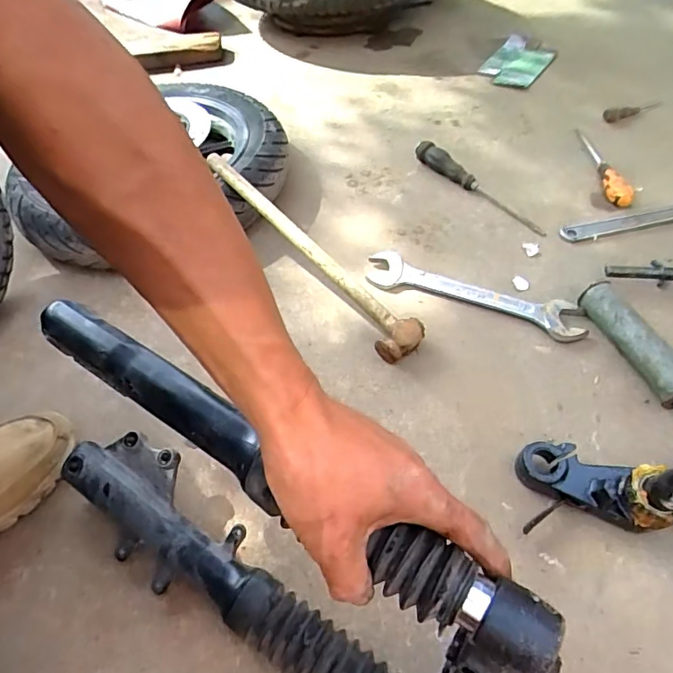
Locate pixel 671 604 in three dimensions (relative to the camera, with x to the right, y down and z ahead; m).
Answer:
(0.288, 0.231, 0.432)

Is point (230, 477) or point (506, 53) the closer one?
point (230, 477)

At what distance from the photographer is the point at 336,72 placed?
112.6 cm

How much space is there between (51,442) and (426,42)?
110.2cm

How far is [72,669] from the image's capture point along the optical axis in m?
0.432

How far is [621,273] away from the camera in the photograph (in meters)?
0.645

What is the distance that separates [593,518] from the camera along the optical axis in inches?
18.83

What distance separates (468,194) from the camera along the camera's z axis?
2.553 feet

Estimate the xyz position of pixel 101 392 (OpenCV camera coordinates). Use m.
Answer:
(-0.284, 0.068, 0.605)

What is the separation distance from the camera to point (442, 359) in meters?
0.595

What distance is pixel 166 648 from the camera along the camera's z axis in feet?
1.422

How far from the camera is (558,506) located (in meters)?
0.476

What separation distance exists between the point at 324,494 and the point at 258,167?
61.3 cm

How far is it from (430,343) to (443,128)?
498 mm

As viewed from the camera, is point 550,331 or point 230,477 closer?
point 230,477

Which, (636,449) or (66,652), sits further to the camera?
(636,449)

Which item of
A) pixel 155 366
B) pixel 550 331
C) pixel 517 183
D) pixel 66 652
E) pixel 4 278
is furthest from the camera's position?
pixel 517 183

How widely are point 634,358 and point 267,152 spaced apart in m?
0.575

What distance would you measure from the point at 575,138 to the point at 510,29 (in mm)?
469

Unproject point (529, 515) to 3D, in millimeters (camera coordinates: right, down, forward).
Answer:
(186, 173, 485)

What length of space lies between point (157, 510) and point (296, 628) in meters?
0.165

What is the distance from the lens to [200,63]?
1294 mm

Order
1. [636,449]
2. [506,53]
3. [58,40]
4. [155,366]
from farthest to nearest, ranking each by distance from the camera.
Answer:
[506,53] → [636,449] → [155,366] → [58,40]
